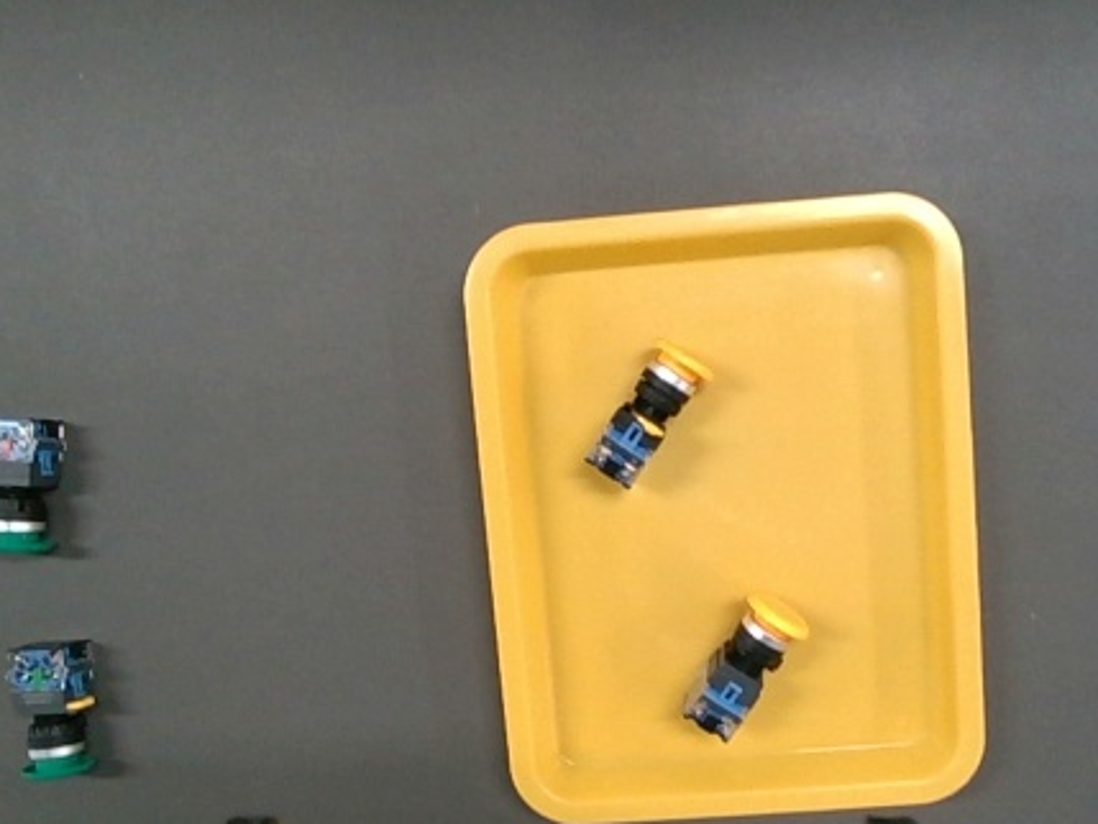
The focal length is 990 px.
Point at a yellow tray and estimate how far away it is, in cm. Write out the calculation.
Pixel: (812, 479)
Edges: (707, 211), (757, 813)
Apparent size = √((757 - 707)² + (813 - 211)²) = 604 px
Real size ≈ 33.6 cm
Distance = focal length × real size / apparent size = 990 × 33.6 / 604 = 55.1 cm
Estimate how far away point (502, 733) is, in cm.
59.1
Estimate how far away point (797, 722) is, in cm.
58.1
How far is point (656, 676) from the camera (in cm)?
58.1
